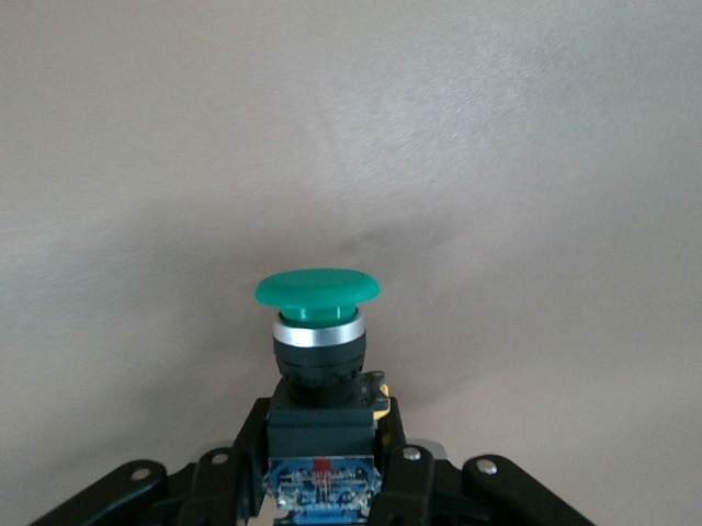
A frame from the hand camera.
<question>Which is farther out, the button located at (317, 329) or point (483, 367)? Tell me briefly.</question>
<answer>Point (483, 367) lies farther out.</answer>
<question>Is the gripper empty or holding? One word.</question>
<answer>Holding</answer>
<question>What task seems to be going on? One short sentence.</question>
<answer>The gripper is holding a green push button in front of a plain surface.</answer>
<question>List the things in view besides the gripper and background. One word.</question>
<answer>Button</answer>
